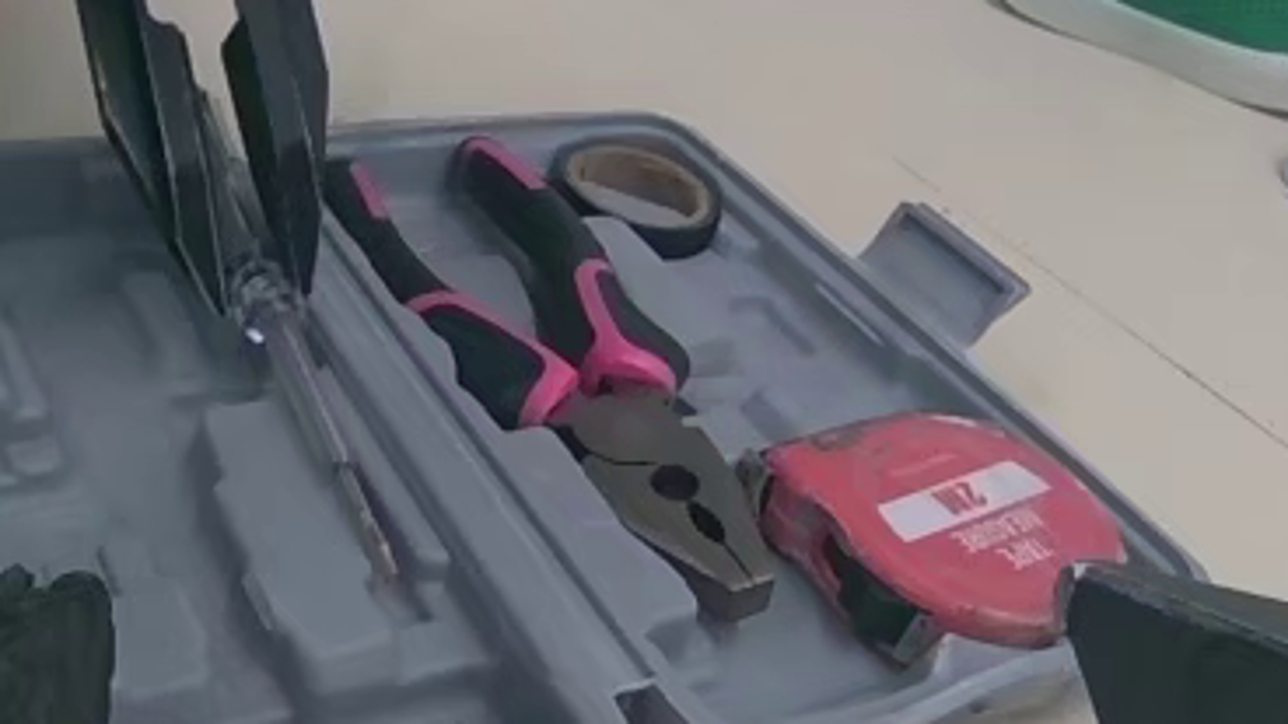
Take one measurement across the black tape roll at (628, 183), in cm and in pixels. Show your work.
Physical span ≈ 4.3 cm
Endpoints: (563, 149), (715, 229)
Apparent span = √((715 − 563)² + (229 − 149)²) = 172 px
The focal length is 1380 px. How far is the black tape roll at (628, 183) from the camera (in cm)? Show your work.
Distance from the camera = focal length × physical span / apparent span = 1380 × 4.3 / 172 = 34.5 cm
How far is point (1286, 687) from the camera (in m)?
0.074
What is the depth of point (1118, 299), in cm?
36.2
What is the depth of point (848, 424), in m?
0.258
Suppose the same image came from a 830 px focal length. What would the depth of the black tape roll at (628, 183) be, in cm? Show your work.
Distance from the camera = focal length × physical span / apparent span = 830 × 4.3 / 172 = 20.8 cm
